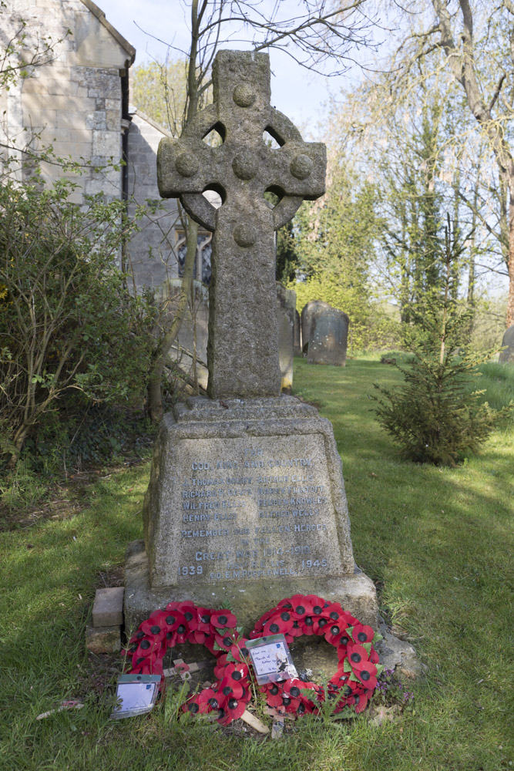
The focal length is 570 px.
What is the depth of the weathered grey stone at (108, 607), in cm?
282.2
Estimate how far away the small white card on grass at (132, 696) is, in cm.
239.3
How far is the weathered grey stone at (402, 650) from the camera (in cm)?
282.2
